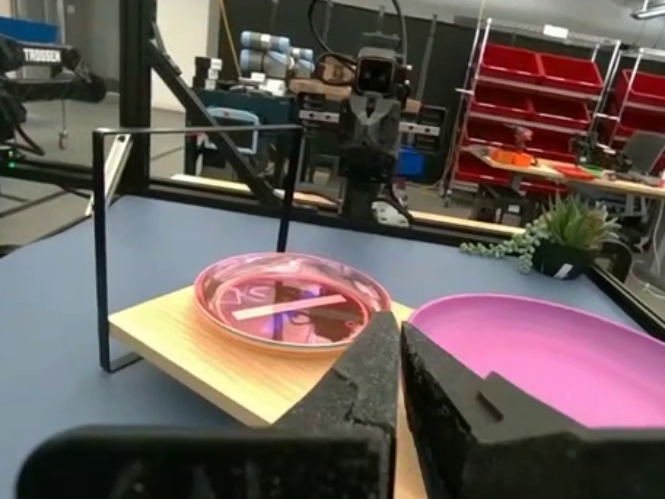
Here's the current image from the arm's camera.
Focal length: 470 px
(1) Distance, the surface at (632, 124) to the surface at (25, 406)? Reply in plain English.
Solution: Approximately 4.269 m.
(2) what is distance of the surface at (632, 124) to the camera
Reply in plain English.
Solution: 3.578 m, roughly.
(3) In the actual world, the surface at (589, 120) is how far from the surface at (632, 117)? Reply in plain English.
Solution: 0.352 m
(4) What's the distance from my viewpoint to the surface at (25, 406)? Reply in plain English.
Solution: I'd say 0.313 m.
